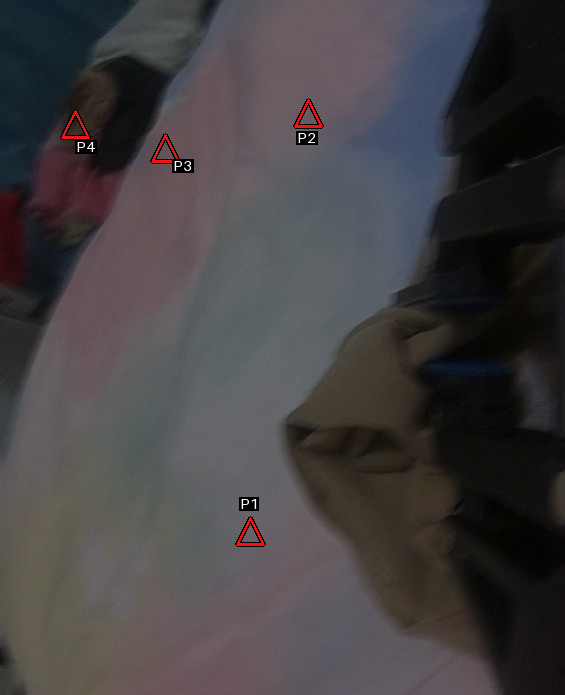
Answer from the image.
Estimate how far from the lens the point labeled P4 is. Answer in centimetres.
116.2 centimeters or so.
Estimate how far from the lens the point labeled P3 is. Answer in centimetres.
48.9 centimeters from the camera.
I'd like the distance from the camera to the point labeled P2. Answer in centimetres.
Somewhere near 32.8 centimeters.
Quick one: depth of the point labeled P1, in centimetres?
22.3 centimeters or so.
